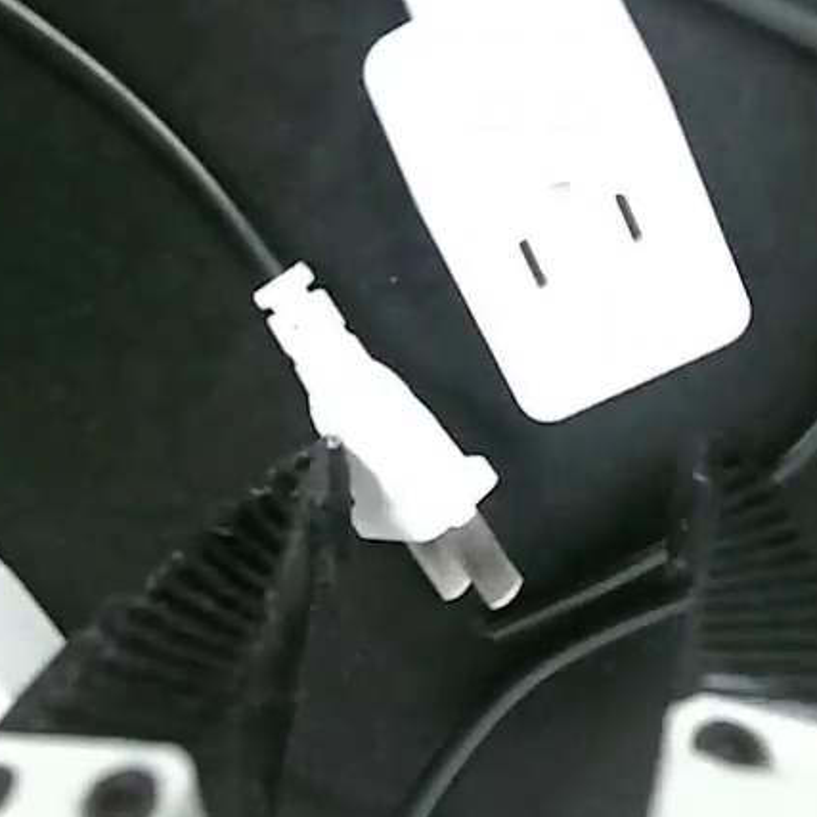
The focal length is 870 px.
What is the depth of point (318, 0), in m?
0.113
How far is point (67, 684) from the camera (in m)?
0.084
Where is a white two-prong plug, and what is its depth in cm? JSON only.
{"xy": [418, 490], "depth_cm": 12.6}
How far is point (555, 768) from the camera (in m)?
0.158
